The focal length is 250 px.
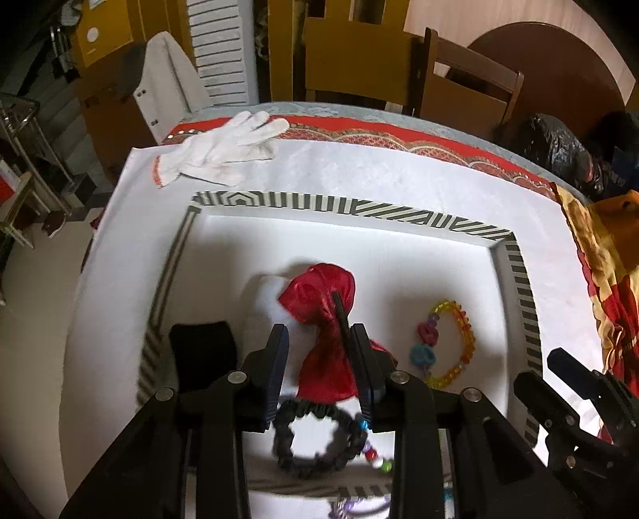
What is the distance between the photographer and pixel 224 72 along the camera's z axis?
0.618 m

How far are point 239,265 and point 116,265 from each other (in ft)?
0.507

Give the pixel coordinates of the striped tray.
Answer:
(359,208)

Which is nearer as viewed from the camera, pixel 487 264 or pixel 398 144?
pixel 487 264

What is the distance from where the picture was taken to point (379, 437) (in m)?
0.150

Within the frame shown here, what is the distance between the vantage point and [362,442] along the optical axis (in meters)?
0.139

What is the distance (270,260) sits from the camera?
21.0 centimetres

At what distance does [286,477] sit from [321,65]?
35.40 inches

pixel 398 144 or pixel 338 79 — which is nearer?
pixel 398 144

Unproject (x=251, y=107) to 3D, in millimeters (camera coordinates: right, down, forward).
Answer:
(-118, -273, 342)

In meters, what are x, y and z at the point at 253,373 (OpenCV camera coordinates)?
(-0.024, 0.038, 0.080)

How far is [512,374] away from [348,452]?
0.174m

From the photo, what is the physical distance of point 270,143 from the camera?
0.264 metres

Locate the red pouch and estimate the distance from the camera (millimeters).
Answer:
(326, 339), 151 millimeters

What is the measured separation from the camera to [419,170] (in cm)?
28.6

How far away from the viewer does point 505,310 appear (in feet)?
0.662

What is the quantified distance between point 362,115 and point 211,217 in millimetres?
291

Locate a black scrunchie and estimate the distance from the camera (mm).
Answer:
(319, 443), 147 mm

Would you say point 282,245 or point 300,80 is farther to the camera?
point 300,80

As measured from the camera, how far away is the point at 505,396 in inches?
6.38
